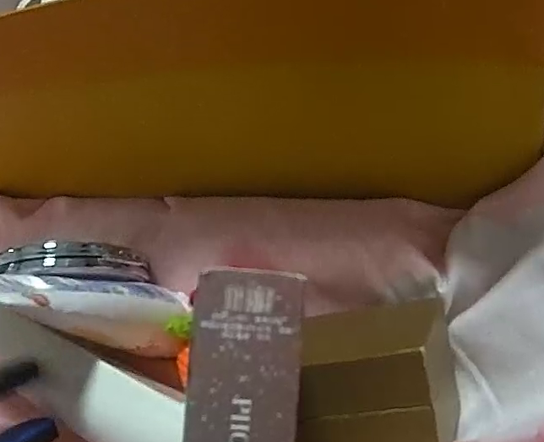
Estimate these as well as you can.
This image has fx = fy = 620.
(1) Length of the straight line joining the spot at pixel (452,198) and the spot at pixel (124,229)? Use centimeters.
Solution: roughly 15.0 centimeters
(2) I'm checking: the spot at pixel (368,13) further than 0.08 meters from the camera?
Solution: yes
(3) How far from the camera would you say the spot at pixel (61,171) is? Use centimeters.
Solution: roughly 29.6 centimeters
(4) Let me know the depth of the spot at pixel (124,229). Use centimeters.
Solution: roughly 29.4 centimeters
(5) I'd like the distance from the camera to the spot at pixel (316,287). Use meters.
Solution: roughly 0.244 meters
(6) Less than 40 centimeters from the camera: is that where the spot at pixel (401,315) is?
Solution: yes
